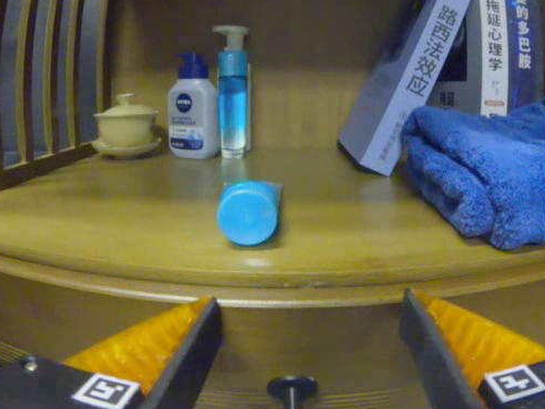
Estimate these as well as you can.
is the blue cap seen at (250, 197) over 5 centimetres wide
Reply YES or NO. NO
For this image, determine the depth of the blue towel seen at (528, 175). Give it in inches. 6.7
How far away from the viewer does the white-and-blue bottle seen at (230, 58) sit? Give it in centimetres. 40.3
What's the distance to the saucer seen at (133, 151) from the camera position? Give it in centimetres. 40.1
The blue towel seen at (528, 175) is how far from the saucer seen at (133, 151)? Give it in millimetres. 407
